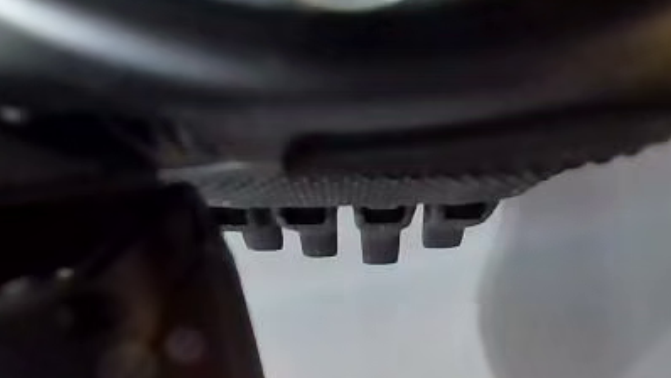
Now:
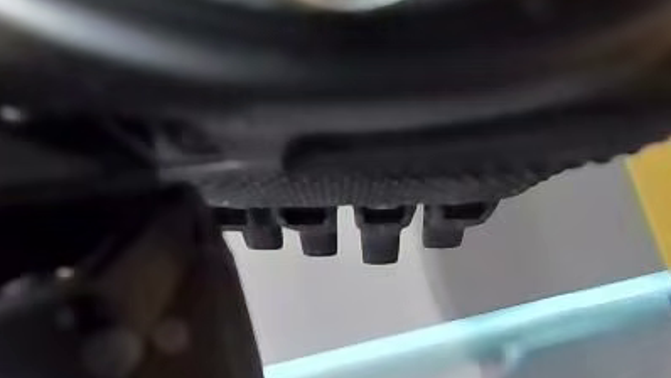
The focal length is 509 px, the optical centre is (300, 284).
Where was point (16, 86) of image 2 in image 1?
on the gripper
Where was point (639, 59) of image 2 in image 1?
on the gripper
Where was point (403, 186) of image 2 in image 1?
on the gripper
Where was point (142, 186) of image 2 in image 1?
on the gripper
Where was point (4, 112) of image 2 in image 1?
on the gripper
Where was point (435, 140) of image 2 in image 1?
on the gripper
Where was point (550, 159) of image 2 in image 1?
on the gripper
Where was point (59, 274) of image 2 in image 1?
on the gripper
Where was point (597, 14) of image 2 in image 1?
on the gripper
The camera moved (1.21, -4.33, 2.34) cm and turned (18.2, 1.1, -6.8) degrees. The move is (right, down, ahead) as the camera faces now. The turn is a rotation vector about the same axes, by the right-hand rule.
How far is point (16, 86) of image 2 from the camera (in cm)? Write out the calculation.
Same point in image 1: it moves with the camera, so can't triangulate
Depth ≈ 4.6 cm
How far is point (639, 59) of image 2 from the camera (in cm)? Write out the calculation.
Same point in image 1: it moves with the camera, so can't triangulate
Depth ≈ 5.1 cm
